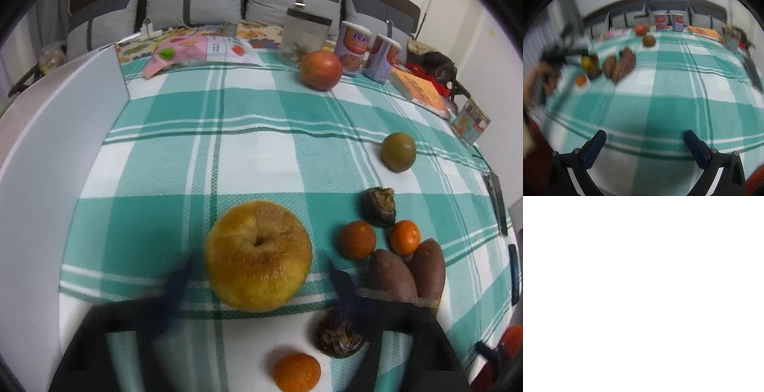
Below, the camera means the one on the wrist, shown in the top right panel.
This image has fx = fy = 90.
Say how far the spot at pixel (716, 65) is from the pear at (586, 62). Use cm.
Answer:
about 38.0cm
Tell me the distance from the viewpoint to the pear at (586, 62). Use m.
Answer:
about 0.221m
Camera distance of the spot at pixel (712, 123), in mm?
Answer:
about 112mm
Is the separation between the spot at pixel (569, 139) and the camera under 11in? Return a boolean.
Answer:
true
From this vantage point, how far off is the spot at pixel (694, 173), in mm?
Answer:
about 80mm
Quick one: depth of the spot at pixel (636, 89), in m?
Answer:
about 0.170m
